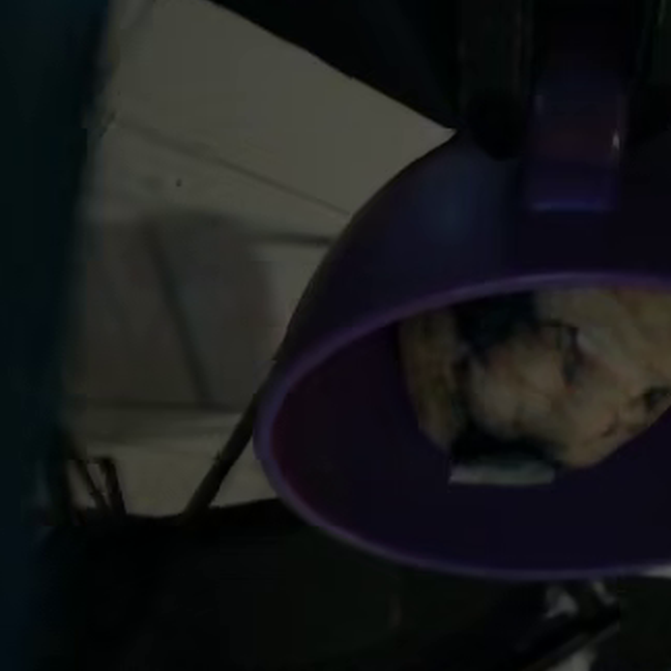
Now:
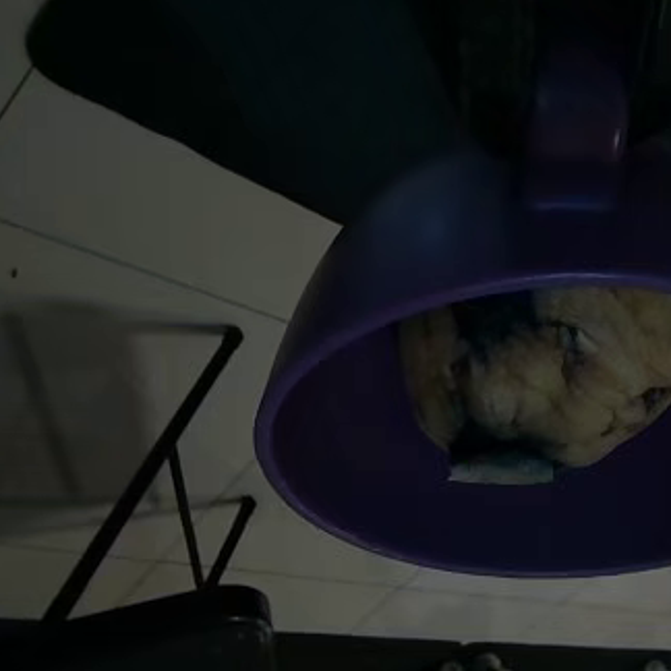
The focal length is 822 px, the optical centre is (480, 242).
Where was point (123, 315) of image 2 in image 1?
[251, 227]
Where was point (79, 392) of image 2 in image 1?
[211, 302]
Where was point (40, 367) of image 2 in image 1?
[176, 276]
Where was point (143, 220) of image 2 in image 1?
[271, 131]
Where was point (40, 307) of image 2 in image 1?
[175, 217]
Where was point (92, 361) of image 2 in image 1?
[223, 272]
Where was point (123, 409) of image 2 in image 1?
[251, 320]
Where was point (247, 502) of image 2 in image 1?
hidden
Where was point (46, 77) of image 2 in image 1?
out of view
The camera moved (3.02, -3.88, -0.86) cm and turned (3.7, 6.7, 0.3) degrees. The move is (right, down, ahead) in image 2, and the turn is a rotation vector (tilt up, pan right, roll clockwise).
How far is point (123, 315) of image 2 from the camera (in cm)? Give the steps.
Match in image 1: (251, 227)
Lens distortion: small
Corrected for the turn = (251, 227) rotated by (-3.7, -6.7, -0.3) degrees = (143, 282)
Shift in y = 282 - 315 = -33 px
Pixels from centre = 282 - 242 = 40 px
Depth = (focal length * move down - pixels from centre * move ahead) / shift = (822 * (-3.88) - 40 * (-0.86)) / (-33) = (-3189.36 - (-34.4)) / (-33) = -3154.96 / (-33) = 95.6 cm
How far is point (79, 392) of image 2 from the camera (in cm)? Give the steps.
Match in image 1: (211, 302)
Lens distortion: small
Corrected for the turn = (211, 302) rotated by (-3.7, -6.7, -0.3) degrees = (98, 362)
Shift in y = 362 - 392 = -30 px
Pixels from centre = 362 - 242 = 120 px
Depth = (focal length * move down - pixels from centre * move ahead) / shift = (822 * (-3.88) - 120 * (-0.86)) / (-30) = (-3189.36 - (-103.2)) / (-30) = -3086.16 / (-30) = 102.9 cm
